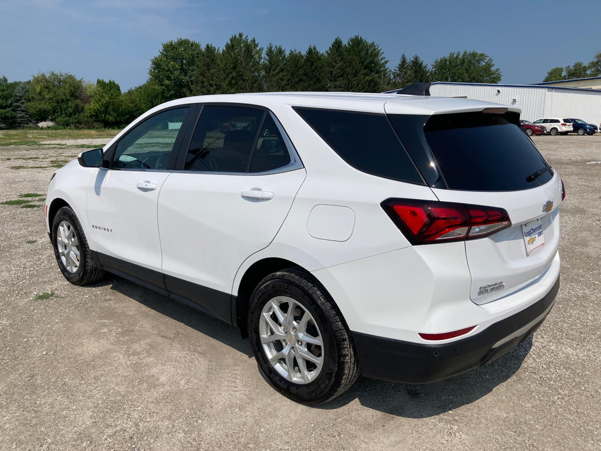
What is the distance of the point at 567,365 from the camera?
10.6ft

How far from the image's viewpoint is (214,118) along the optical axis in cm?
328

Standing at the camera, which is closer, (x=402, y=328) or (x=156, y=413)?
(x=402, y=328)

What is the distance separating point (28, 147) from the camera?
1017 inches

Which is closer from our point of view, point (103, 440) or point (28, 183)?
point (103, 440)

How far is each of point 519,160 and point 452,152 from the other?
57 cm

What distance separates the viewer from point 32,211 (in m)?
8.48

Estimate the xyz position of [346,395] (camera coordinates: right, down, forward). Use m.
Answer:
(0.29, 1.09, 2.92)

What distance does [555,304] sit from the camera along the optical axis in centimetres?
425

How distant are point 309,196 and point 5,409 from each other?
7.37ft

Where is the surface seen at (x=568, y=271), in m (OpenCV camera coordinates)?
(3.03, 0.52, 5.12)

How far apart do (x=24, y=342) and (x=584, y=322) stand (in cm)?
462

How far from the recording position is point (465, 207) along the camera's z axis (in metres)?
2.12

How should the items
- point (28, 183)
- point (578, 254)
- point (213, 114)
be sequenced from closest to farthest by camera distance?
1. point (213, 114)
2. point (578, 254)
3. point (28, 183)

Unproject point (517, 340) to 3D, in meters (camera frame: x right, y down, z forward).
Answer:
(1.21, 0.64, 2.51)

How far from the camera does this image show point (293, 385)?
9.08 ft

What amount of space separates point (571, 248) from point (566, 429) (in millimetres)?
4107

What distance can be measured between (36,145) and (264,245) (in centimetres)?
2953

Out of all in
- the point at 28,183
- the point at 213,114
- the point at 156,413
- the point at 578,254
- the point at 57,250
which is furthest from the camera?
the point at 28,183

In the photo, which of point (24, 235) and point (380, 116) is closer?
point (380, 116)

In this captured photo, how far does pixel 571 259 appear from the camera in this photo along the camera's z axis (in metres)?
5.53

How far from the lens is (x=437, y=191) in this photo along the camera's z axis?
2137 millimetres

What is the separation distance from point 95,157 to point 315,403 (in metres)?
2.83
